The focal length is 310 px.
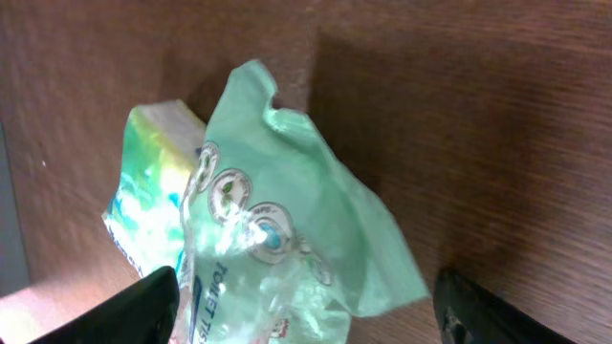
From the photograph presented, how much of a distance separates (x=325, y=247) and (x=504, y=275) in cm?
5.7

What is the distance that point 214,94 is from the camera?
133 millimetres

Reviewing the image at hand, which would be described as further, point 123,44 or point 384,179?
point 123,44

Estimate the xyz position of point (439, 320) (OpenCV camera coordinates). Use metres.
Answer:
(0.038, 0.041, 0.085)

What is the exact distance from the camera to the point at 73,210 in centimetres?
24.0

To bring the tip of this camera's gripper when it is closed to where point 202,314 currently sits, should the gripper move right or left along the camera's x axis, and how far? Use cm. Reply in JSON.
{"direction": "left", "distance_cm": 2.7}

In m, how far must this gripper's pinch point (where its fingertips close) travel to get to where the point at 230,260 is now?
0.031

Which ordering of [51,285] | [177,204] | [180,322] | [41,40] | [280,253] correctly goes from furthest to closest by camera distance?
[51,285] → [41,40] → [177,204] → [180,322] → [280,253]

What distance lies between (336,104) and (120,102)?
135 mm

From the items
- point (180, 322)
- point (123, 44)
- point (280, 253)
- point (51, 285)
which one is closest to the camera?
point (280, 253)

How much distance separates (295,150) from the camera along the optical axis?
7.7cm

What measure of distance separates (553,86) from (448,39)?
2.8cm

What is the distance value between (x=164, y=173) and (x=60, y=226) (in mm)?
223

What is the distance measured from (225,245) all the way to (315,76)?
0.210 feet

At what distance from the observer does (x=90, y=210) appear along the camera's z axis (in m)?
0.223

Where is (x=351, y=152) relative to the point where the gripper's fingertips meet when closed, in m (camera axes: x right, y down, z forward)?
(0.016, -0.041, 0.010)

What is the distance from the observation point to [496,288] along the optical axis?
89 millimetres

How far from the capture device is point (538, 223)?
0.264 ft

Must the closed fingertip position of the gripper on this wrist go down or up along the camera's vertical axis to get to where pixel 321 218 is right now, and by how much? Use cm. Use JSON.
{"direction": "up", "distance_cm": 2.4}

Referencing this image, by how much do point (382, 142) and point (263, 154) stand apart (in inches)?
1.63

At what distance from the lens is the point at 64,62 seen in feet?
0.655

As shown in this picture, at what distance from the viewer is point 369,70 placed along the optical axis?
0.316 feet

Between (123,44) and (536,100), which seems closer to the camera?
(536,100)

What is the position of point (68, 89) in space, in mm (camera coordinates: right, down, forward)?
(-156, -54, 204)

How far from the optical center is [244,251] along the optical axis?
7.1 centimetres

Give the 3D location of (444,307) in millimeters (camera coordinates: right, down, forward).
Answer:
(37, 36, 81)

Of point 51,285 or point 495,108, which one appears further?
point 51,285
